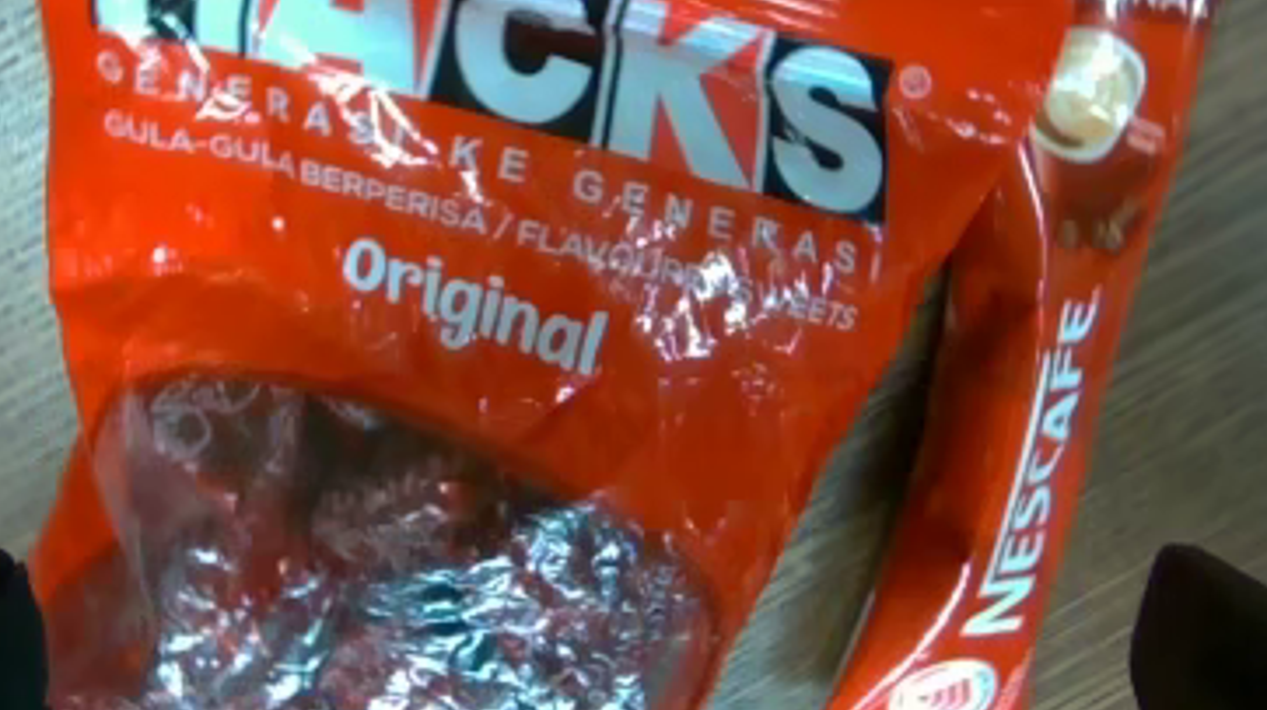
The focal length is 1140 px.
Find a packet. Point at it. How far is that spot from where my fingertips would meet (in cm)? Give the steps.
Where the fingertips would meet: at (579, 611), depth ≈ 9.5 cm
Packet: at (530, 148), depth ≈ 11.7 cm
Forward = object depth − fingertip depth = 11.7 − 9.5 = 2.2 cm
Right of the fingertips ≈ -0.5 cm
Down from the fingertips ≈ -4.0 cm
Total distance = √(forward² + right² + down²) = √(2.2² + (-0.5)² + (-4.0)²) = 4.6 cm
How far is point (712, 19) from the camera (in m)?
0.121
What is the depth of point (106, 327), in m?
0.128
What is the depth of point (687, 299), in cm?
11.9
